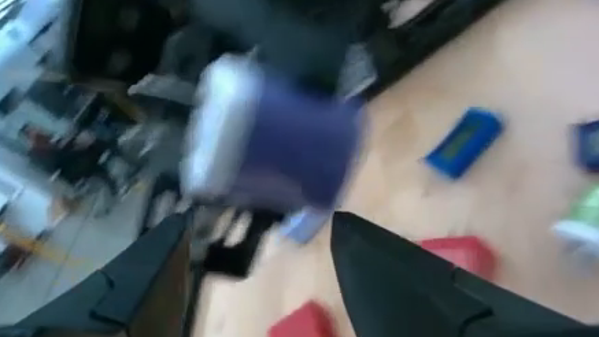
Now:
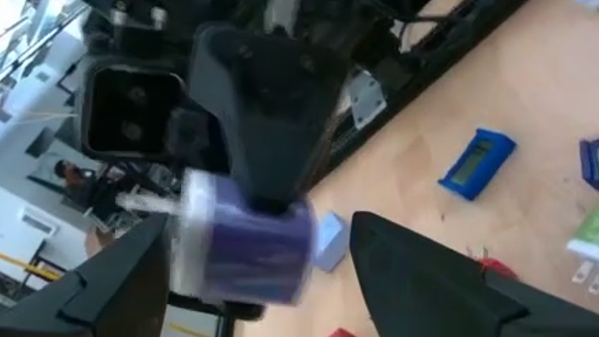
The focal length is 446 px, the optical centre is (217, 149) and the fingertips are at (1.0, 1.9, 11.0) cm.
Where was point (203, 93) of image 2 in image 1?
[214, 2]
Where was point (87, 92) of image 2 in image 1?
[73, 15]
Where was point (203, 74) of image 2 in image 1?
out of view
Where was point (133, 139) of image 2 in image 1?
[121, 68]
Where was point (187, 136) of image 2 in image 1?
[184, 62]
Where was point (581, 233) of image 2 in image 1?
[569, 214]
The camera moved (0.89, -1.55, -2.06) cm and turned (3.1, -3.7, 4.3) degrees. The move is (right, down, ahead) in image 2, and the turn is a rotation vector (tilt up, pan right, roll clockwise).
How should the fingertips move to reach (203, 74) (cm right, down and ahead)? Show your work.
Match in image 1: out of view, so can't triangulate
Estimated depth ≈ 17.1 cm
Right of the camera = (x - centre x) × depth / focal length = (203 - 217) × 17.1 / 446 = -0.5 cm
Down from the camera = (y - centre y) × depth / focal length = (74 - 149) × 17.1 / 446 = -2.9 cm
From the fingertips = (right, down, depth) - fingertips = (-0.5, -2.9, 17.1) - (1.0, 1.9, 11.0) = (-1.5, -4.8, 6.1) cm
Is that point where the fingertips would close? no
